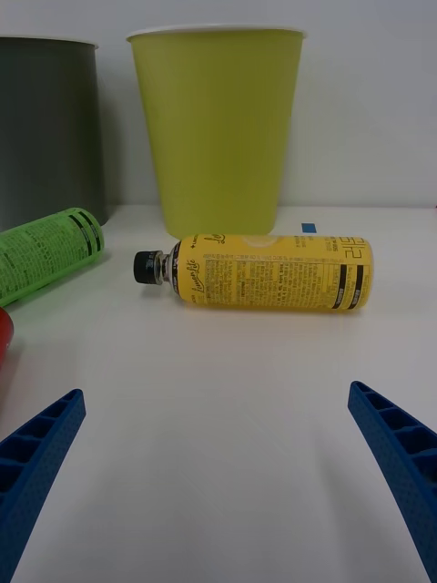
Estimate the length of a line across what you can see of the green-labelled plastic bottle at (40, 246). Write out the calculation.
Physical size: about 6.4 cm
Edge pixels: (29, 222), (57, 281)
Size in pixels = sqrt((57 - 29)^2 + (281 - 222)^2) = 65 px
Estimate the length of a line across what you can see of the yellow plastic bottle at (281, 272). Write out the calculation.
Physical size: about 20.5 cm
Edge pixels: (134, 268), (372, 275)
Size in pixels = sqrt((372 - 134)^2 + (275 - 268)^2) = 238 px
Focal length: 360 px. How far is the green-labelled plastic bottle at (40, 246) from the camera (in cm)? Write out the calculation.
Distance = focal length * physical size / size in pixels = 360 * 6.4 / 65 = 35.4 cm
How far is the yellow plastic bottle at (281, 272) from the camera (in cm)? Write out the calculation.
Distance = focal length * physical size / size in pixels = 360 * 20.5 / 238 = 31.0 cm
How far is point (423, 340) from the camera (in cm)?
28.9
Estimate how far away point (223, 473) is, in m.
0.194
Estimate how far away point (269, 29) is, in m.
0.332
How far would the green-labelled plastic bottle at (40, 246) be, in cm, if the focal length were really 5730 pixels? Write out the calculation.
Distance = focal length * physical size / size in pixels = 5730 * 6.4 / 65 = 564.2 cm
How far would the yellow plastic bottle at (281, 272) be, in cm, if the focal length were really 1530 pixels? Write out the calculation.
Distance = focal length * physical size / size in pixels = 1530 * 20.5 / 238 = 131.8 cm
